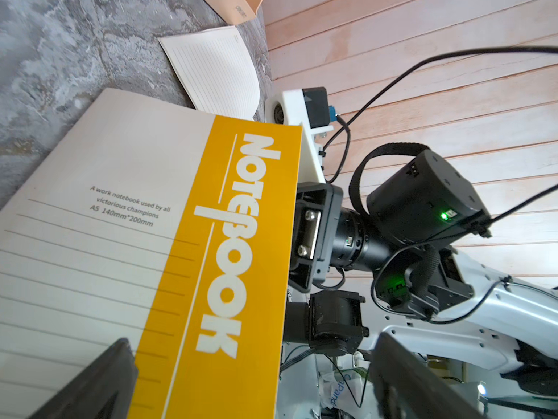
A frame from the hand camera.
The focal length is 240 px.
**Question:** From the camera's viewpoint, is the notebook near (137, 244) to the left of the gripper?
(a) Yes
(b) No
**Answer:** a

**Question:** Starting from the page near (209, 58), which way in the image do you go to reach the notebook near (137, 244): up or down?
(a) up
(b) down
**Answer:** b

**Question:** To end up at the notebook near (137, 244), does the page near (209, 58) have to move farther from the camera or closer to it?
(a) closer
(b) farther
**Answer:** a

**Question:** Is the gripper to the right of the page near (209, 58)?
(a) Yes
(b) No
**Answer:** a

